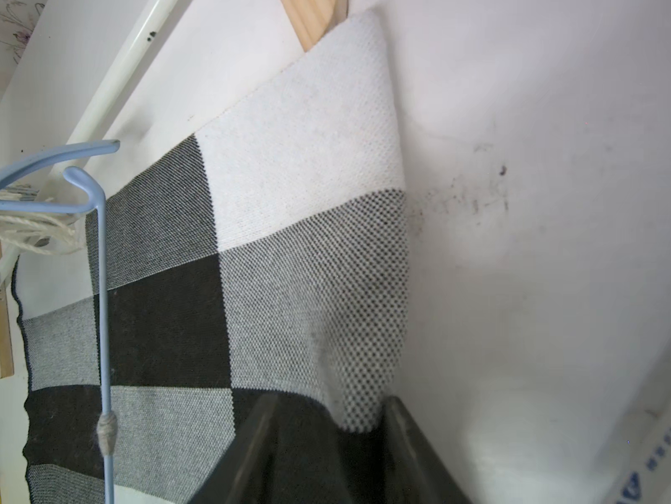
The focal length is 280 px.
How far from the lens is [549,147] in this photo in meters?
0.102

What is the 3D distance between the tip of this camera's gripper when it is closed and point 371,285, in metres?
0.044

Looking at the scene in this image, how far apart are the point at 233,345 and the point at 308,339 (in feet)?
0.180

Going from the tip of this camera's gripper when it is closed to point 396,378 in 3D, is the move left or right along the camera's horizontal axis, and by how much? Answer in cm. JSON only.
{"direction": "right", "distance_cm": 3.0}

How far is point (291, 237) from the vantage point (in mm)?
136

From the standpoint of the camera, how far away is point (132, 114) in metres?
0.229

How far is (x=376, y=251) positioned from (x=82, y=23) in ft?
1.319

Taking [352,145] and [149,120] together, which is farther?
[149,120]

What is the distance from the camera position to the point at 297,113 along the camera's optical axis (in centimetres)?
13.7

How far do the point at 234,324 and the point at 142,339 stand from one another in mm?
99

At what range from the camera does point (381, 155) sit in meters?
0.118

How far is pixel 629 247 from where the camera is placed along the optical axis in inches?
3.66

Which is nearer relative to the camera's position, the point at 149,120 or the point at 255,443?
the point at 255,443

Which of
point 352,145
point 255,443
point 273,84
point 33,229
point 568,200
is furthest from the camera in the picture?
point 33,229

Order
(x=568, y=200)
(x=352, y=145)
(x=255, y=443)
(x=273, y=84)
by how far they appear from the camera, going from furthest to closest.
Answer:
(x=273, y=84) > (x=352, y=145) > (x=568, y=200) > (x=255, y=443)

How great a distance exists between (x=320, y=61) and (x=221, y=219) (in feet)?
0.308

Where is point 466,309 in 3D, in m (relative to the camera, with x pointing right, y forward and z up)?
(0.051, 0.114, -0.021)

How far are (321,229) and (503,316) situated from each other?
78mm

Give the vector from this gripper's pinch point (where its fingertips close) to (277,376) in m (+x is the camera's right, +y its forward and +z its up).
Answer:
(-0.026, 0.046, -0.008)

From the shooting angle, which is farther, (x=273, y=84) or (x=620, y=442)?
(x=273, y=84)

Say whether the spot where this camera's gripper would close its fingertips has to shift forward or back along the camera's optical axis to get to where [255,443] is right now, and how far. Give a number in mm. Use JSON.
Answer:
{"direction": "back", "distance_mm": 21}

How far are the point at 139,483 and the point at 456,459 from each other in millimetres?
232

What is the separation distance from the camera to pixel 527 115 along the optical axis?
105mm

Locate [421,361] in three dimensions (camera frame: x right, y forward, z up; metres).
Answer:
(0.036, 0.121, -0.043)

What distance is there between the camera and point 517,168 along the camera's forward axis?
4.20 inches

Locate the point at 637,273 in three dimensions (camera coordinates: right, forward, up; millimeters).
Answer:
(94, 92, -6)

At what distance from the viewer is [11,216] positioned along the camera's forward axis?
0.219 m
